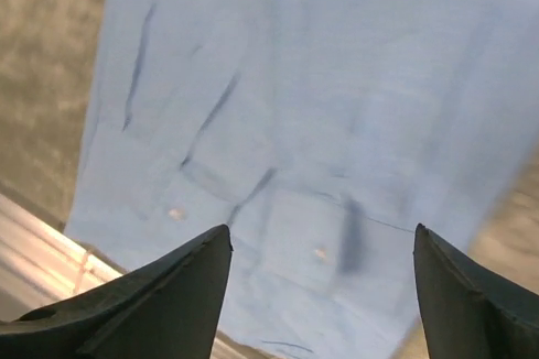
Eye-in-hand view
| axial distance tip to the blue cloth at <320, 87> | 4.8 inches |
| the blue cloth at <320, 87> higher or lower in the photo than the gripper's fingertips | higher |
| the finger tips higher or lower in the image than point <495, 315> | higher |
